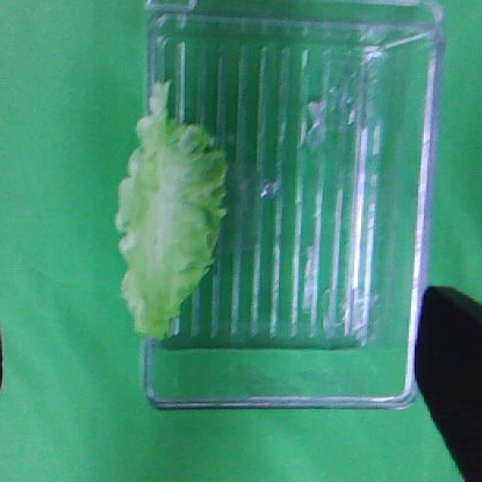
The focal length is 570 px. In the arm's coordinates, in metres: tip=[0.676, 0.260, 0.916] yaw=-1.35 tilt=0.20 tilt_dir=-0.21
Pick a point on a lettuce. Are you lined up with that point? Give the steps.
Lettuce: at (170, 211)
Where the gripper would land: (173, 177)
Offset right in the image ≈ -0.002 m
Offset up in the image ≈ -0.018 m
Image right, in the arm's axes = (cos(yaw), sin(yaw)) = (cos(-1.35), sin(-1.35)) = (0.219, -0.976)
Image up, in the arm's axes = (-sin(yaw), cos(yaw)) = (0.976, 0.219)
Move = offset right · image right + offset up · image up = -0.002 · (0.219, -0.976) + (-0.018) · (0.976, 0.219) = (-0.018, -0.002) m
Target = tip + move = (0.676, 0.260) + (-0.018, -0.002) = (0.658, 0.258) m
Length of the move = √((-0.018)² + (-0.002)²) = 0.018 m
Lined up (within 0.02 m)? 0.018 < 0.02, so yes
